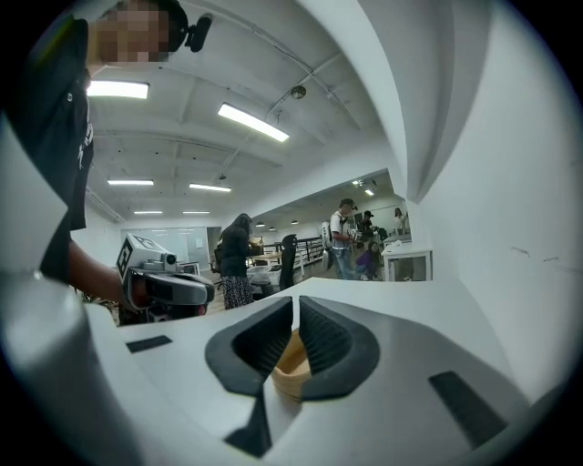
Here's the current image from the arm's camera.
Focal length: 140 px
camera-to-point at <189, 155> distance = 10 ft.
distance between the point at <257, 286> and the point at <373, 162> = 10 ft.
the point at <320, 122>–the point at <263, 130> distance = 4 ft.
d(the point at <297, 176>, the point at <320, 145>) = 3 ft.
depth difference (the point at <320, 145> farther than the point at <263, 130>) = 4 ft.
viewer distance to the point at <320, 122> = 8 ft.
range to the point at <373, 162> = 8 ft.
